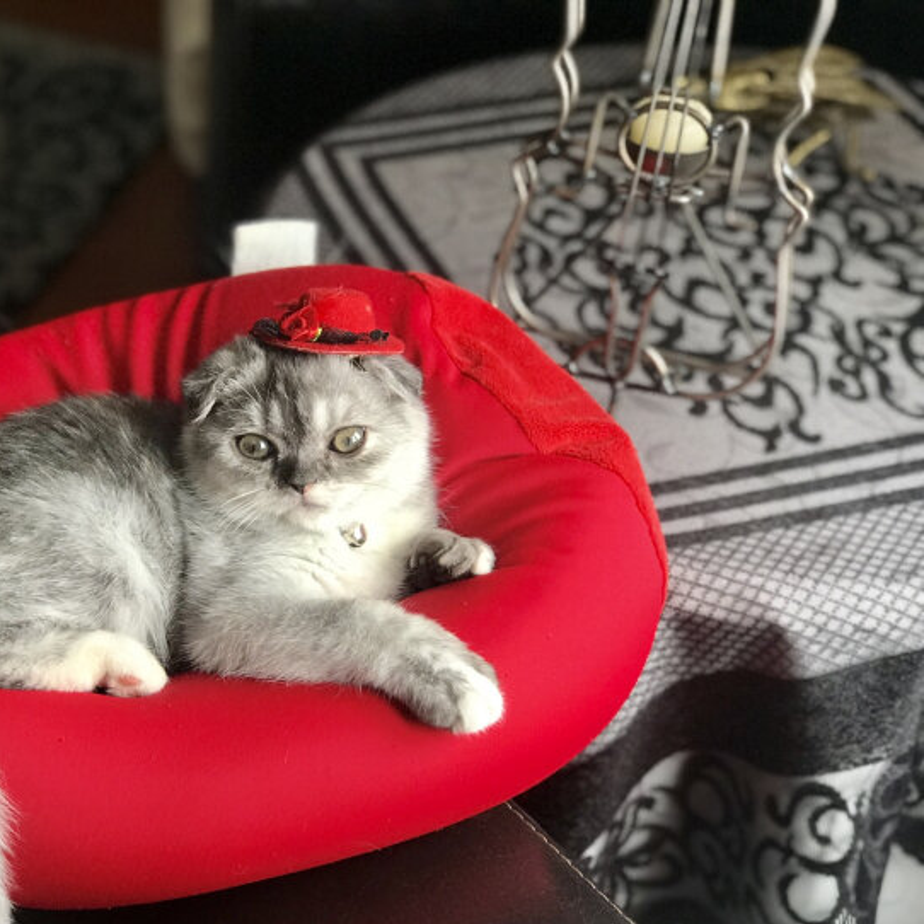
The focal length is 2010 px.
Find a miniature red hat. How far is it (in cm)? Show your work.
Pixel: (329, 326)
Endpoints: (256, 323), (401, 341)
Size in pixels = √((401 − 256)² + (341 − 323)²) = 146 px
Physical size ≈ 5.8 cm
Distance = focal length × physical size / size in pixels = 2010 × 5.8 / 146 = 79.8 cm
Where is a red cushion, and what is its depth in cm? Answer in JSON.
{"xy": [213, 730], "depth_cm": 71.3}
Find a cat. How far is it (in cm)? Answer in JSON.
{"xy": [144, 582], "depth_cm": 81.0}
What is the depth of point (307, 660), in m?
0.75
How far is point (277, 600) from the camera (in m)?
0.79
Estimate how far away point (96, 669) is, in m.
0.75
